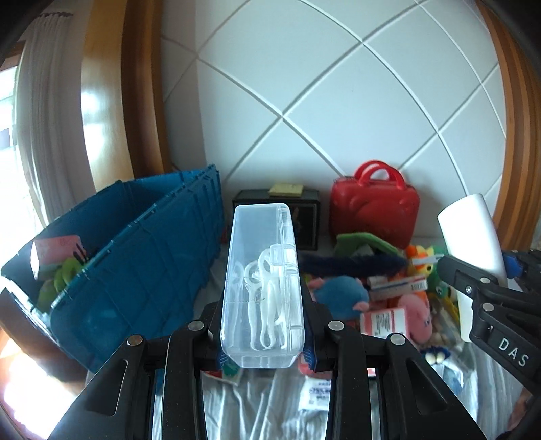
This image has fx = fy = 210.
Report the depth difference of pixel (370,110) with respect to pixel (382,350). I need it in centimeters. Just the number.
49.6

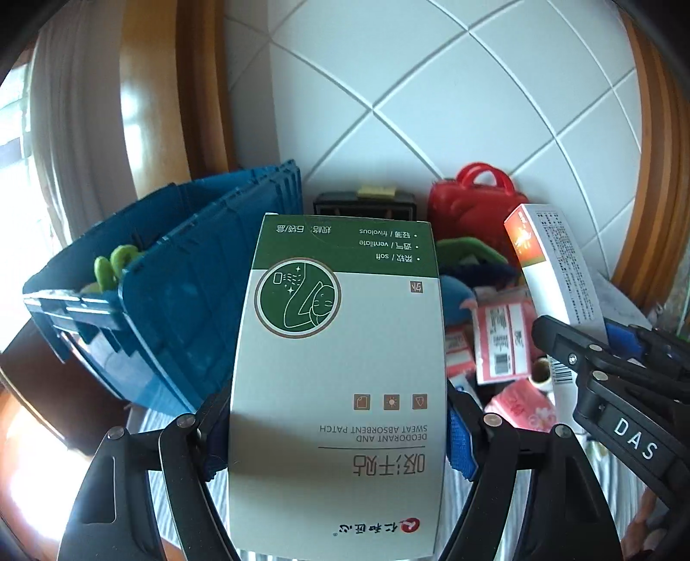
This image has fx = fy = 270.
Report the depth difference of pixel (170,167) with respect to pixel (155,198). I need it in centimeters. Just the number.
9.3

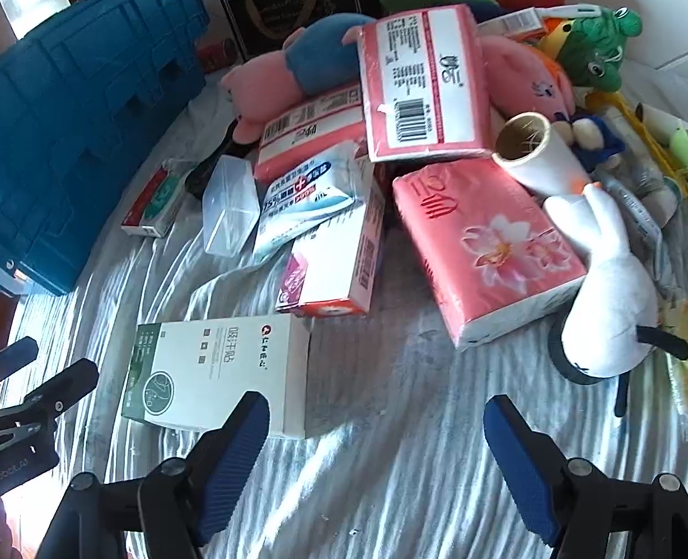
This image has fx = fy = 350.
Report the depth difference of pixel (382,249) with respect to pixel (321,531). I need it in centimeters. Just the number.
8.9

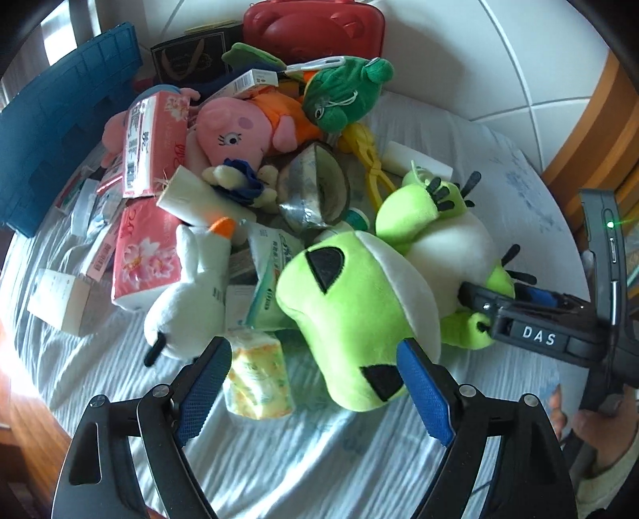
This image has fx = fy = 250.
Report the depth difference of pixel (157,90) with respect to pixel (282,425). I need it in centimeters. Just the number.
4.0

